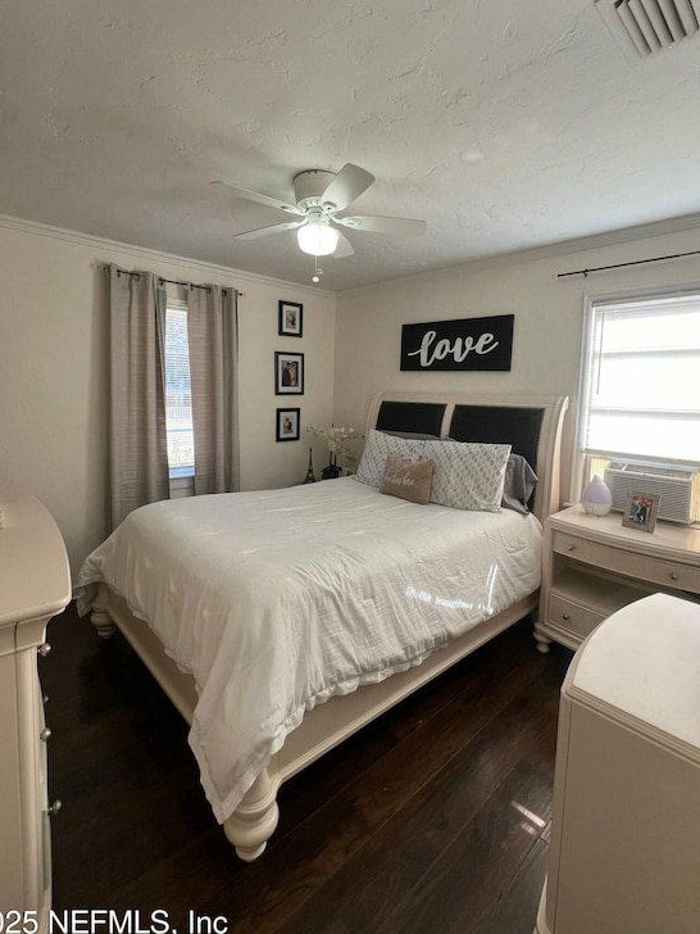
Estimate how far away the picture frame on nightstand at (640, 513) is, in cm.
234.2
